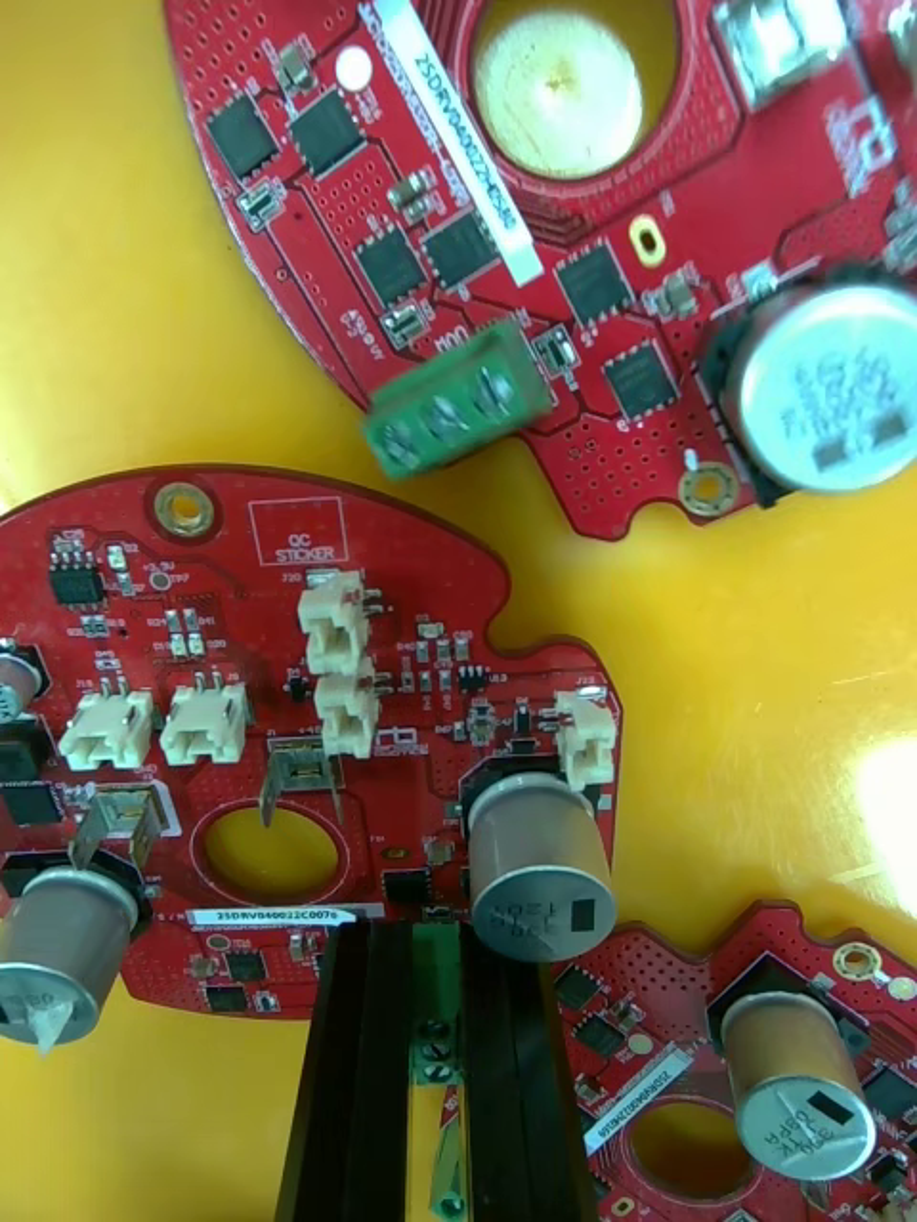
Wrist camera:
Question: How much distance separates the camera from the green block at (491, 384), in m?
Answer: 0.067 m from the camera.

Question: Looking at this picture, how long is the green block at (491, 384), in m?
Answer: I'd say 0.017 m.

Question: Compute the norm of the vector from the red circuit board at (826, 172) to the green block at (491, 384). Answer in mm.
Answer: They're about 36 mm apart.

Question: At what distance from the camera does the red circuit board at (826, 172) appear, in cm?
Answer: Somewhere near 6.7 cm.

